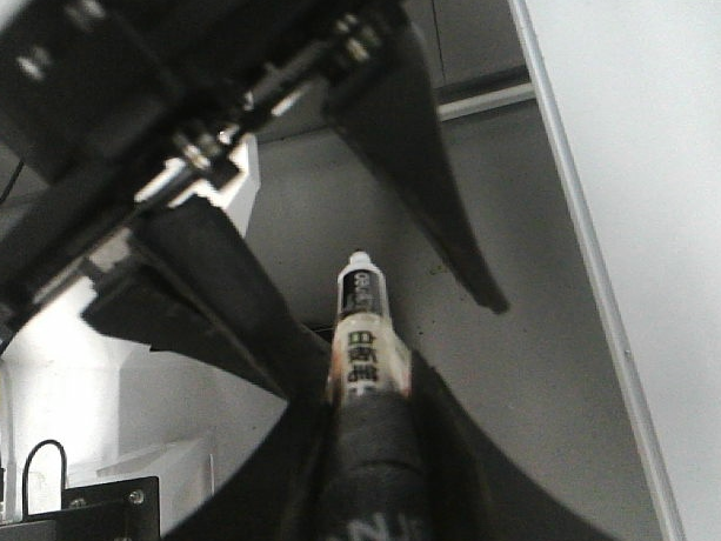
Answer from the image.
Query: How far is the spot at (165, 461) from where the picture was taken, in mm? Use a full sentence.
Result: The camera is separated from the spot at (165, 461) by 450 mm.
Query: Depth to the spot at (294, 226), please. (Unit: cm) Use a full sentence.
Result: The estimated depth of the spot at (294, 226) from the camera is 124 cm.
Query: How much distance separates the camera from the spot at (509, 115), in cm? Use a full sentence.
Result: The distance from the camera to the spot at (509, 115) is 118 cm.
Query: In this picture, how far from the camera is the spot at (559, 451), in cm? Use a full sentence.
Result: The distance from the camera to the spot at (559, 451) is 101 cm.
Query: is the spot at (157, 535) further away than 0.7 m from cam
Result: No
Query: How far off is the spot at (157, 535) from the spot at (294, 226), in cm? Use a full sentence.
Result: The segment joining the spot at (294, 226) and the spot at (157, 535) has a length of 93 cm.
